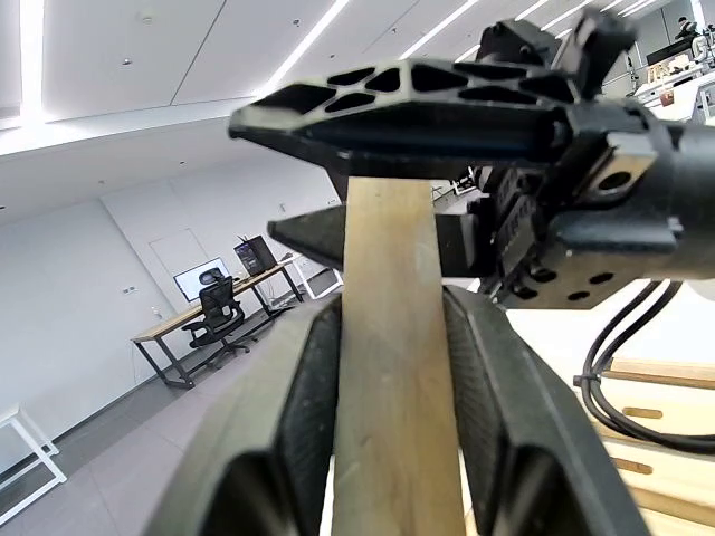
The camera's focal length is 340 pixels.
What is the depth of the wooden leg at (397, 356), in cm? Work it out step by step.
Physical size ≈ 2.6 cm
Opposite edges: (341, 356), (448, 356)
Size in pixels = 448 − 341 = 107 px
Depth = focal length × physical size / size in pixels = 340 × 2.6 / 107 = 8.3 cm
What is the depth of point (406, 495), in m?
0.071
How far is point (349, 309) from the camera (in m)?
0.089
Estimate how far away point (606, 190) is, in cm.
9.9
